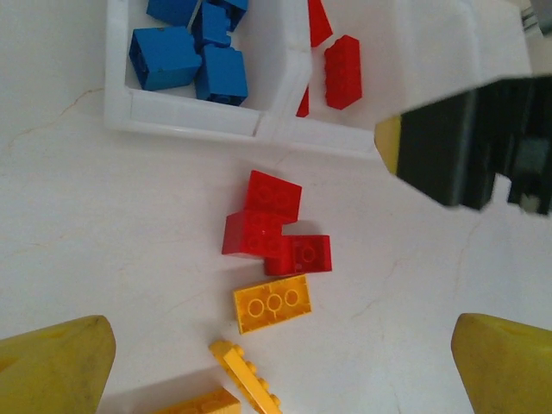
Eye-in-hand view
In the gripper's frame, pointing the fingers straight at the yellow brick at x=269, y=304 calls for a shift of 8 mm left and 108 mm down.
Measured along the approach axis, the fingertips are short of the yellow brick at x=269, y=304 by 133 mm.
